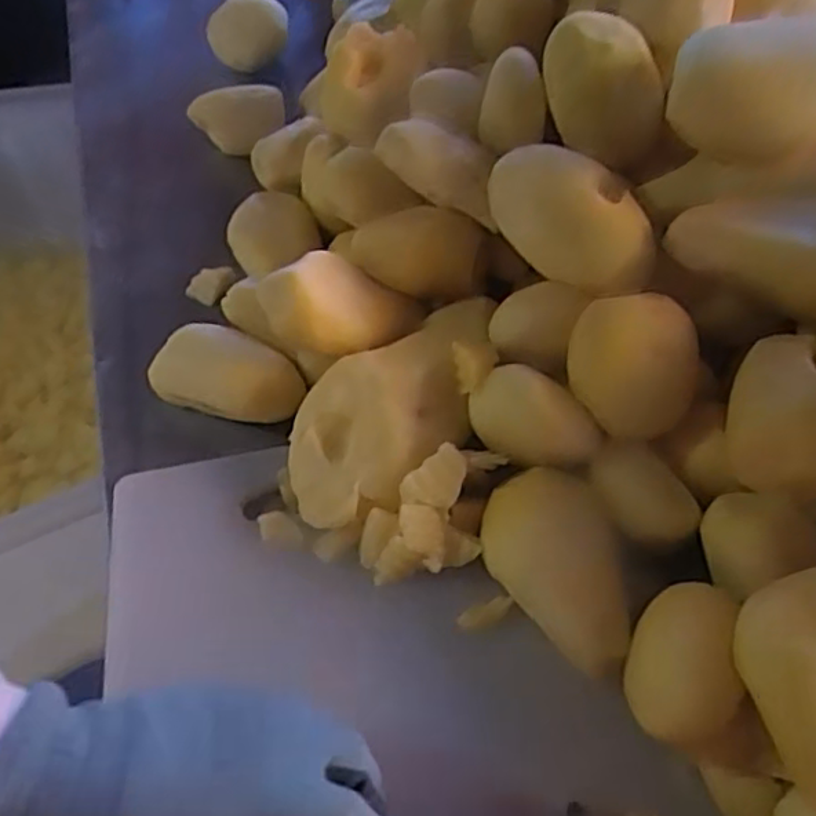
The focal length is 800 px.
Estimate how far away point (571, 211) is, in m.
0.382
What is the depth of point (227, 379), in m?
0.448
